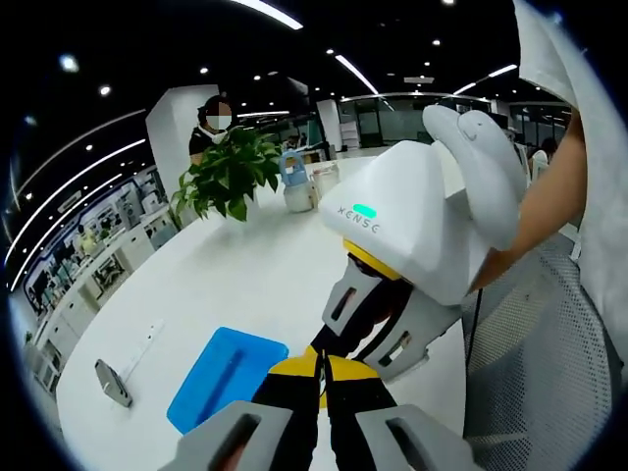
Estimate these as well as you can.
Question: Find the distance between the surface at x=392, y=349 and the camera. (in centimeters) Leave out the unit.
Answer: 11.1

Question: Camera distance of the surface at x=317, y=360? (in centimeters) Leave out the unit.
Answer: 10.4

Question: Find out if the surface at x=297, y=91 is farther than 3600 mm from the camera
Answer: No.

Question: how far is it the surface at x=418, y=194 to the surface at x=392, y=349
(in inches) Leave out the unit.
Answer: 3.7

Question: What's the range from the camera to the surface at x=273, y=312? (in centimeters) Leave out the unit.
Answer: 34.5

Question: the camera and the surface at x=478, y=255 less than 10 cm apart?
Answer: Yes.

